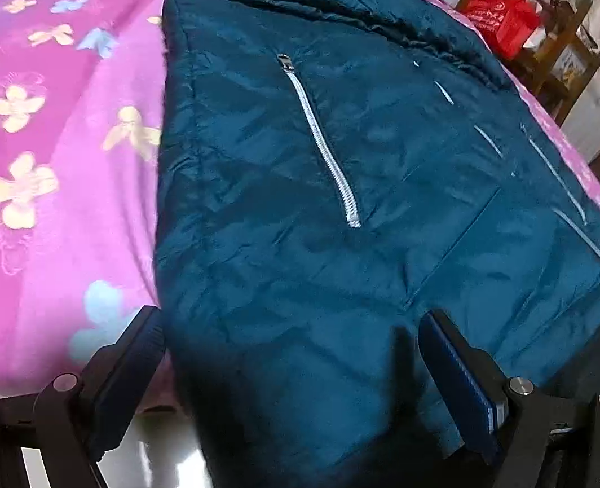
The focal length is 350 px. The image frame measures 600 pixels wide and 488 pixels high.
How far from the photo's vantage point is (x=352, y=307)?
5.37 inches

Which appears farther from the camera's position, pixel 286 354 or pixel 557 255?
pixel 557 255

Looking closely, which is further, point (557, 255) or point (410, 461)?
point (557, 255)

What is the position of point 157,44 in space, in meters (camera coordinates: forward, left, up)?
(0.216, 0.108, 0.150)

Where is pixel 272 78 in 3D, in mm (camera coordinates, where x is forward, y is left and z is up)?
(209, 18, 108)

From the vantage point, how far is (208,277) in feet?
0.414

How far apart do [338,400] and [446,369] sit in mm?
41

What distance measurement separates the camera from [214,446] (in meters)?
0.101

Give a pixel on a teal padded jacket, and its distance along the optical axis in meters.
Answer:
[326,171], 0.176 meters

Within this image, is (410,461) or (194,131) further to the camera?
(194,131)

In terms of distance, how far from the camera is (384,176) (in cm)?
18.7

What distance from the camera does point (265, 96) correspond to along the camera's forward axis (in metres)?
0.192

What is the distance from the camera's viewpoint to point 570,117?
132.4 centimetres

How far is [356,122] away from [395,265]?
102 millimetres

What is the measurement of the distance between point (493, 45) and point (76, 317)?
155.8cm

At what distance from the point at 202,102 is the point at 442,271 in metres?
0.150

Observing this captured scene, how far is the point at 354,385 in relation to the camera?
119 millimetres

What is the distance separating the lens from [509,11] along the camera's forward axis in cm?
102.0
